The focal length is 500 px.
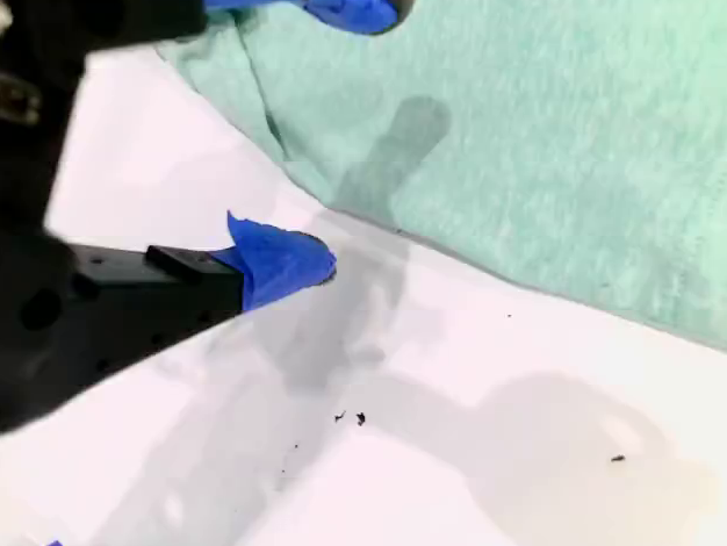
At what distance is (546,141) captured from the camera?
0.461 ft

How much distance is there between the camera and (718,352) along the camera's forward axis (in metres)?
0.116

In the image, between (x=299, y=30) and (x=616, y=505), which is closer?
(x=616, y=505)

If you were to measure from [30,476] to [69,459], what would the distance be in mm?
26

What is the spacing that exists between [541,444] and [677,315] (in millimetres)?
50

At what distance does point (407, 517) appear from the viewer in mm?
147

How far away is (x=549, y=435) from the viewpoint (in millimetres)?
131

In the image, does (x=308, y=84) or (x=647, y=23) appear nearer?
(x=647, y=23)

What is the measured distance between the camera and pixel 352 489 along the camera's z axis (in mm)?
156

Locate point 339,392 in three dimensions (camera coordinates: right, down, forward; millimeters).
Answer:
(-7, 42, 163)

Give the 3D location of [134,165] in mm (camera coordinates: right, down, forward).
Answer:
(-99, -52, 226)

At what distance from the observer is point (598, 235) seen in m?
0.129

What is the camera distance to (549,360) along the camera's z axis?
134 millimetres

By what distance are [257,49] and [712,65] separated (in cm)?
15.2

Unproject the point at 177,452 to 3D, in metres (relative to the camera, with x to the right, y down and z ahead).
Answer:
(-0.067, 0.072, 0.192)

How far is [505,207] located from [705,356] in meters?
0.063

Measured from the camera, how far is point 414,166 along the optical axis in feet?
0.522

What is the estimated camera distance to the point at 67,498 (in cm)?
21.5

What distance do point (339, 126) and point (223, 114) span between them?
5.7 centimetres

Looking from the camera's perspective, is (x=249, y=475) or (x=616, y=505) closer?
(x=616, y=505)

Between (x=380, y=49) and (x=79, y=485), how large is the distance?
0.217 meters
